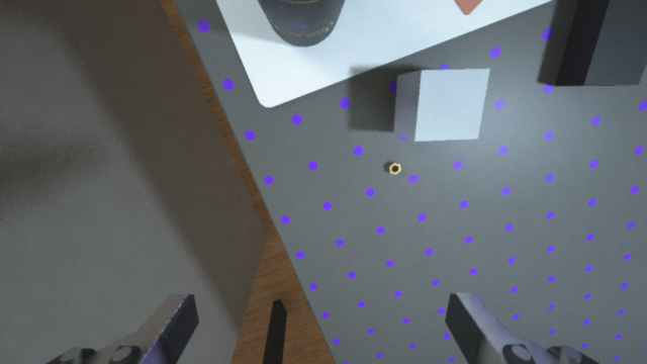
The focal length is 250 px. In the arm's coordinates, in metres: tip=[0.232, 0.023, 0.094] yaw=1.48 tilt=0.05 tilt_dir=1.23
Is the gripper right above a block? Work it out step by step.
Block: pixel (606, 43)
Going straight down, the gripper lands at: (315, 191)
Error right in the picture ~ 0.208 m
Error up in the picture ~ 0.119 m
Picture right, in the arm's axes = (cos(yaw), sin(yaw)) = (cos(1.48), sin(1.48)) = (0.091, 0.996)
Picture up, in the arm's axes = (-sin(yaw), cos(yaw)) = (-0.996, 0.091)
Move = error right * picture right + error up * picture up = 0.208 * (0.091, 0.996) + 0.119 * (-0.996, 0.091) = (-0.100, 0.218) m
New position = tip + move = (0.232, 0.023) + (-0.100, 0.218) = (0.132, 0.241) m
Length of the move = sqrt((-0.100)**2 + 0.218**2) = 0.240 m
Lined up (within 0.02 m)? 0.240 >= 0.02, so no
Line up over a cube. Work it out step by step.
Cube: pixel (440, 104)
Going straight down, the gripper lands at: (315, 191)
Error right in the picture ~ 0.083 m
Error up in the picture ~ 0.078 m
Picture right, in the arm's axes = (cos(yaw), sin(yaw)) = (cos(1.48), sin(1.48)) = (0.091, 0.996)
Picture up, in the arm's axes = (-sin(yaw), cos(yaw)) = (-0.996, 0.091)
Move = error right * picture right + error up * picture up = 0.083 * (0.091, 0.996) + 0.078 * (-0.996, 0.091) = (-0.070, 0.090) m
New position = tip + move = (0.232, 0.023) + (-0.070, 0.090) = (0.162, 0.113) m
Length of the move = sqrt((-0.070)**2 + 0.090**2) = 0.114 m
Lined up to begin with (within 0.02 m)? 0.114 >= 0.02, so no
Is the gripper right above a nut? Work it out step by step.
Nut: pixel (397, 169)
Going straight down, the gripper lands at: (315, 191)
Error right in the picture ~ 0.074 m
Error up in the picture ~ 0.022 m
Picture right, in the arm's axes = (cos(yaw), sin(yaw)) = (cos(1.48), sin(1.48)) = (0.091, 0.996)
Picture up, in the arm's axes = (-sin(yaw), cos(yaw)) = (-0.996, 0.091)
Move = error right * picture right + error up * picture up = 0.074 * (0.091, 0.996) + 0.022 * (-0.996, 0.091) = (-0.015, 0.076) m
New position = tip + move = (0.232, 0.023) + (-0.015, 0.076) = (0.217, 0.099) m
Length of the move = sqrt((-0.015)**2 + 0.076**2) = 0.077 m
Lined up (within 0.02 m)? 0.077 >= 0.02, so no
